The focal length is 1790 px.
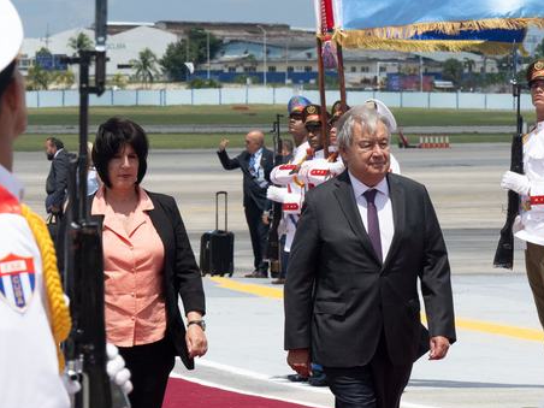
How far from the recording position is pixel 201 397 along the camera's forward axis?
39.9ft

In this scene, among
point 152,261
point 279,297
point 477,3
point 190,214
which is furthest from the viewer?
point 190,214

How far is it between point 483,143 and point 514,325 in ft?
202

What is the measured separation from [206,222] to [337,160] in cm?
1834

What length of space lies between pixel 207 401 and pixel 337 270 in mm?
4467

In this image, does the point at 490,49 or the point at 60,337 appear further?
the point at 490,49

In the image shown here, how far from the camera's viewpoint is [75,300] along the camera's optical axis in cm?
406

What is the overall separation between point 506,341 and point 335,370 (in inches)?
292

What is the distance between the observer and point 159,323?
7.21 m

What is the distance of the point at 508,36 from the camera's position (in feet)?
42.5

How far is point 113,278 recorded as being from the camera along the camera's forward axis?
7.20 metres

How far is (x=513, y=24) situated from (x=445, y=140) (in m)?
64.4

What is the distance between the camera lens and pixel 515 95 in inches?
500

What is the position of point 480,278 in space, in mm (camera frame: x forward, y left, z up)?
(20118, -2363, -844)

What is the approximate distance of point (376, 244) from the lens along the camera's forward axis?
25.5 ft

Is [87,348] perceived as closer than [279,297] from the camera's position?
Yes

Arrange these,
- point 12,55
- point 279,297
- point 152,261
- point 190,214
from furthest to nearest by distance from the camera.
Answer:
point 190,214
point 279,297
point 152,261
point 12,55

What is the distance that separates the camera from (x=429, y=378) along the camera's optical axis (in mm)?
12823

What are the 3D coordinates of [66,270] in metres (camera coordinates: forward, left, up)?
(4.29, 0.49, -0.16)

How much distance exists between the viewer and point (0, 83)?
11.4 ft

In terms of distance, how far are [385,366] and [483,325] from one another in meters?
8.29

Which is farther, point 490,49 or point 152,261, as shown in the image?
point 490,49

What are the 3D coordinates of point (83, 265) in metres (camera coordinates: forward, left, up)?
(4.17, 0.44, -0.14)
